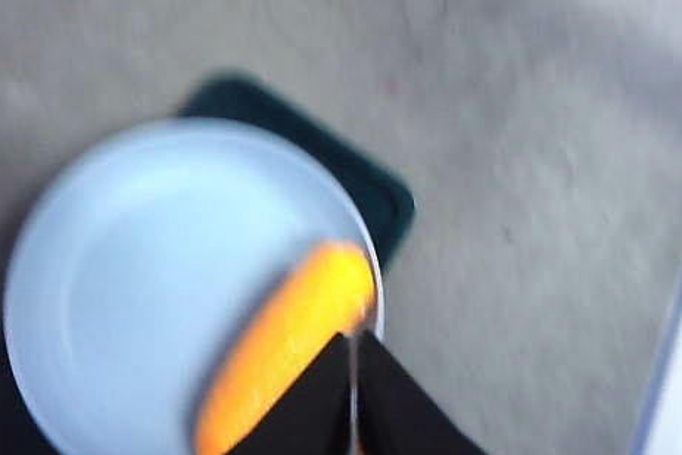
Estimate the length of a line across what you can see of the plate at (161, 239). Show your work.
Physical size ≈ 20.2 cm
Edges: (26, 404), (325, 172)
Apparent size = √((325 − 26)² + (404 − 172)²) = 378 px
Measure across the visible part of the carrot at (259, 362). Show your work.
Physical size ≈ 12.9 cm
Edges: (196, 426), (365, 257)
Apparent size = √((365 − 196)² + (426 − 257)²) = 239 px
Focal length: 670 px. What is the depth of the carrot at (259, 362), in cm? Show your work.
Depth = focal length × physical size / apparent size = 670 × 12.9 / 239 = 36.2 cm
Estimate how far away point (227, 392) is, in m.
0.35
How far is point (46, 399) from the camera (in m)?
0.34
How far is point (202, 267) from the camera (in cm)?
40.6
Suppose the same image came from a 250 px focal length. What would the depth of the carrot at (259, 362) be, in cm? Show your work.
Depth = focal length × physical size / apparent size = 250 × 12.9 / 239 = 13.5 cm
